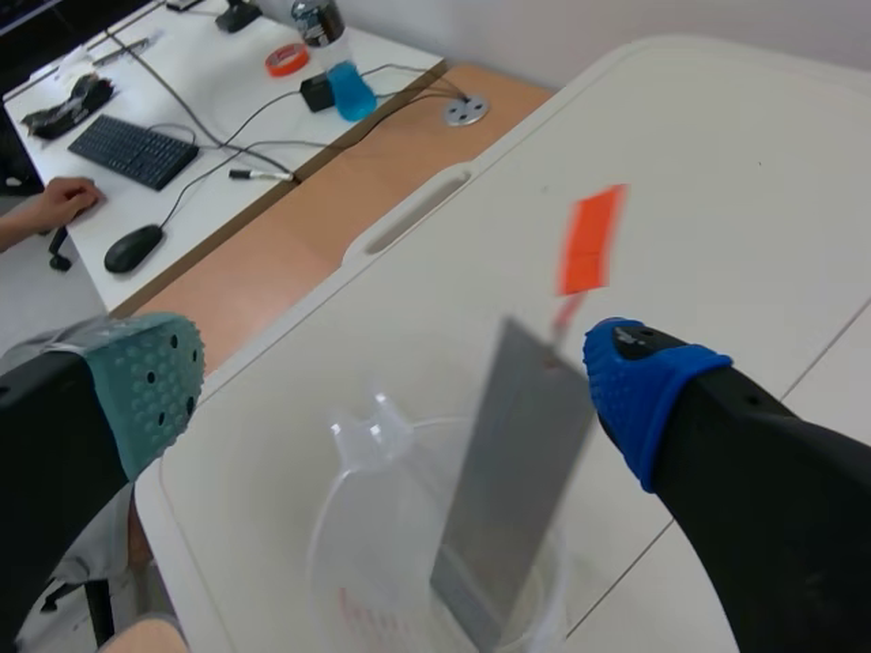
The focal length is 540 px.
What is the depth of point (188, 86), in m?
1.198
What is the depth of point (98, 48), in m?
1.533
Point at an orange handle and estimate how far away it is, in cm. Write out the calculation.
Location: (591, 241)
Edges: (565, 234), (610, 243)
Size in pixels = sqrt((610 - 565)^2 + (243 - 234)^2) = 46 px
True size ≈ 3.0 cm
Depth = focal length * true size / size in pixels = 540 * 3.0 / 46 = 35.2 cm
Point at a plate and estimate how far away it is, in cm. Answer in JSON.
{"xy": [517, 463], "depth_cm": 18.2}
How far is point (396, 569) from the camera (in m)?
0.266
